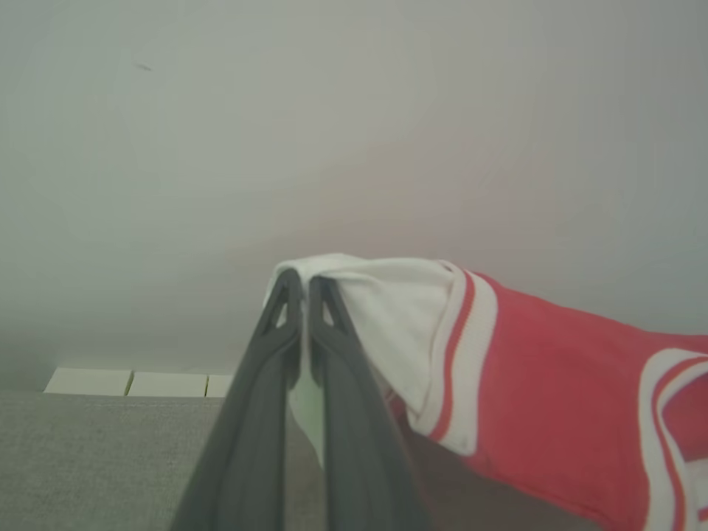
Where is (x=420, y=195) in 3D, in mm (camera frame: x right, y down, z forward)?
(57, -62, 324)

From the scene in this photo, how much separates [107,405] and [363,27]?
0.30 m

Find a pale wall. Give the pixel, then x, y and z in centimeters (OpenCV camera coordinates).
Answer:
(215, 147), at (-10.7, -9.2, 26.7)

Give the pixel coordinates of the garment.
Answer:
(555, 413)

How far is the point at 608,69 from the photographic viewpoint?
0.30 metres

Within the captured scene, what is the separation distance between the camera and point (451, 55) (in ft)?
0.89

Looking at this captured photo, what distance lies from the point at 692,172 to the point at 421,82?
0.29m

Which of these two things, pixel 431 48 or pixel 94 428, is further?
pixel 431 48

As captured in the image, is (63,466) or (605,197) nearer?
(63,466)

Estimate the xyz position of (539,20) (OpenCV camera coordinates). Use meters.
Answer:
(0.137, -0.182, 0.269)

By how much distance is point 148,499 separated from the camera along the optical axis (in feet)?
0.55

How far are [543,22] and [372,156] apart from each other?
159 millimetres

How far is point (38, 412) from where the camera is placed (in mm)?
186

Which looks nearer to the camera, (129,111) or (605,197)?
(129,111)

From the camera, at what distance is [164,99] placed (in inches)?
9.50

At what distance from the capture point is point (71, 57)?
8.45 inches

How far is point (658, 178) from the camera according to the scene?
1.170 ft

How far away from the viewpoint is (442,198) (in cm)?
32.9

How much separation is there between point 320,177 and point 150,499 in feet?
0.79
